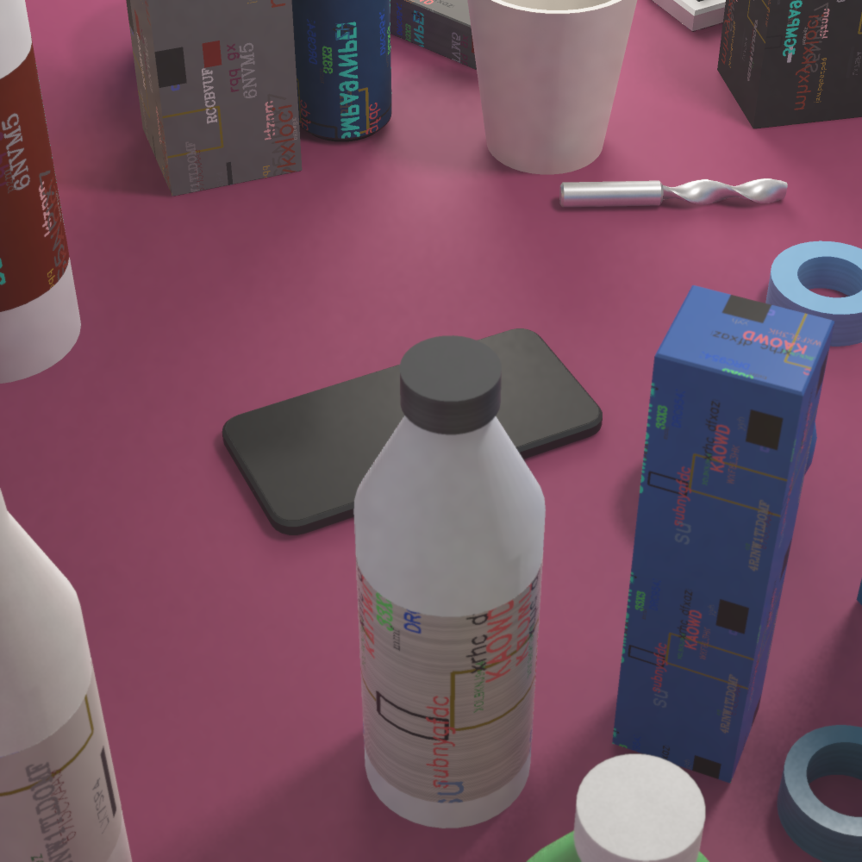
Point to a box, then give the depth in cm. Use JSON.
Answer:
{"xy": [715, 524], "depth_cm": 55.3}

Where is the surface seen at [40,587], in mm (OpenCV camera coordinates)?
(-109, 44, 489)

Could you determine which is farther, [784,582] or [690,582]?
[784,582]

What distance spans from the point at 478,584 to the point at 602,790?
0.427ft

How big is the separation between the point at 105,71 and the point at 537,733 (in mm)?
522

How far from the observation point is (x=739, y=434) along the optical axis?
52.6 cm

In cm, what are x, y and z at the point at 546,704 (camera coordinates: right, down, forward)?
(4.3, 10.3, 65.9)

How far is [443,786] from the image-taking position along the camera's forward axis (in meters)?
0.602

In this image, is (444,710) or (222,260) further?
(222,260)

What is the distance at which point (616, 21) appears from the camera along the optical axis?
86.1cm

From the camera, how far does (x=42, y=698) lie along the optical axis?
1.622ft

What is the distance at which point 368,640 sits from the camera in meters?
0.574

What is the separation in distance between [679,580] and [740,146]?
425 mm

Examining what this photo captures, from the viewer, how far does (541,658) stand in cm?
67.6

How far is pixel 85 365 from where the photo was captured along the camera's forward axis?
806mm

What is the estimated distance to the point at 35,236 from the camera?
76.1cm

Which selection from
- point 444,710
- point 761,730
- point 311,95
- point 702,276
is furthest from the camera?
point 311,95

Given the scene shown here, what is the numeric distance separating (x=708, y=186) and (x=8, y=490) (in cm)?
38.4
